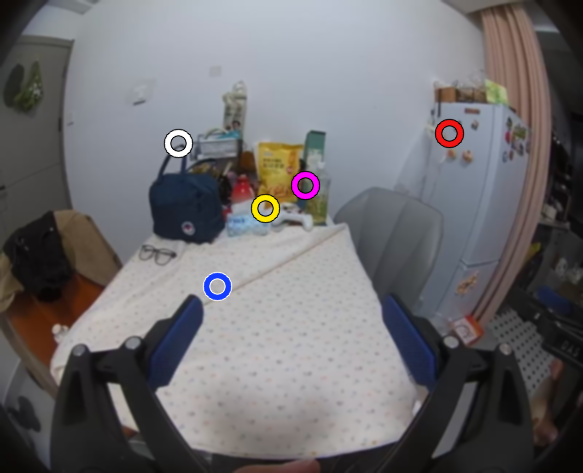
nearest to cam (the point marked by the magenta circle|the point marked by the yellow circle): The point marked by the yellow circle
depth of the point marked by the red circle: 957 mm
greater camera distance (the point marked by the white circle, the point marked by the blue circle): The point marked by the white circle
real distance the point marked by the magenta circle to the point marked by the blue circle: 828 mm
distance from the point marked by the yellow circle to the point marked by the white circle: 650 mm
